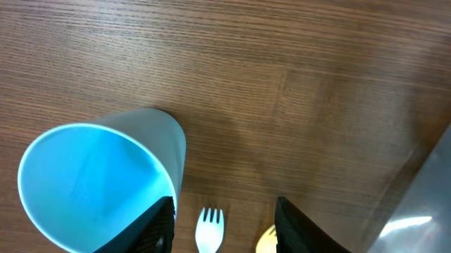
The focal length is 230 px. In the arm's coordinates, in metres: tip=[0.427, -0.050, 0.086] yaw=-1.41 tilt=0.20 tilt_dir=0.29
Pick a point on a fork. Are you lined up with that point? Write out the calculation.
Fork: pixel (210, 225)
Where the gripper would land: (228, 137)
Offset right in the image ≈ -0.016 m
Offset up in the image ≈ -0.085 m
Image right, in the arm's axes = (cos(yaw), sin(yaw)) = (cos(-1.41), sin(-1.41)) = (0.160, -0.987)
Image up, in the arm's axes = (-sin(yaw), cos(yaw)) = (0.987, 0.160)
Move = offset right · image right + offset up · image up = -0.016 · (0.160, -0.987) + (-0.085) · (0.987, 0.160) = (-0.086, 0.002) m
Target = tip + move = (0.427, -0.050) + (-0.086, 0.002) = (0.341, -0.048) m
Distance to move = √((-0.086)² + 0.002²) = 0.086 m
Lined up (within 0.02 m)? 0.086 ≥ 0.02, so no
